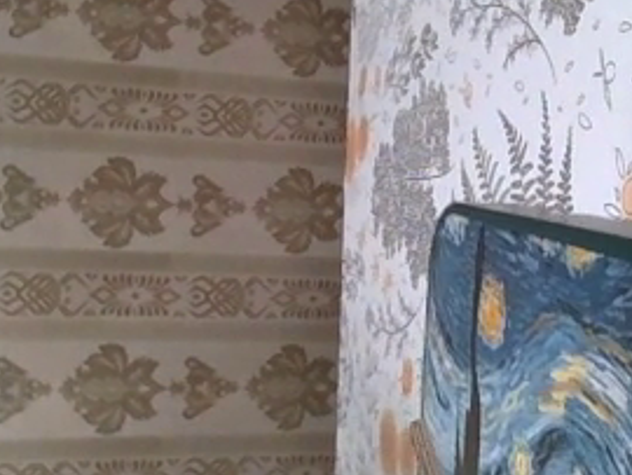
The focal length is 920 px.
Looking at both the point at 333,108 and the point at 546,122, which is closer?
the point at 546,122

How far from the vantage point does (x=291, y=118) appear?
0.744 meters

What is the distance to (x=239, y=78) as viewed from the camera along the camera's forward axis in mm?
738

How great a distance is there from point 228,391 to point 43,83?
0.272 m

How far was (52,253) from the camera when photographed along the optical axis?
0.718 m

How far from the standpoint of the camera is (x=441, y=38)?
444 mm

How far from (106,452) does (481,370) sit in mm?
616

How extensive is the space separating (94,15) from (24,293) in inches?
8.45

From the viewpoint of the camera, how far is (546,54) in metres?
0.317

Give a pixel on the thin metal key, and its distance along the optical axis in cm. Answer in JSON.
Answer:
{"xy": [466, 469], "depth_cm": 16.1}

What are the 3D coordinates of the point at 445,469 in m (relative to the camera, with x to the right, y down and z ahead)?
(0.025, 0.044, 0.172)

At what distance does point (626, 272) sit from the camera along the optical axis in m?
0.109

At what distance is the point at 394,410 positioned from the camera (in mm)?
508

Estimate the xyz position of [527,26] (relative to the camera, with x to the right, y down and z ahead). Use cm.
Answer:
(8.0, -7.9, 33.5)

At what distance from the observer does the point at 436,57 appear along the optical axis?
448mm

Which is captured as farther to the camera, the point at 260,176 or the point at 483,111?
the point at 260,176

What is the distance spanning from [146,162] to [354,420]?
0.266 meters

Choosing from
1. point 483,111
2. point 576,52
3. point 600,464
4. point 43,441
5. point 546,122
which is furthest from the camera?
point 43,441
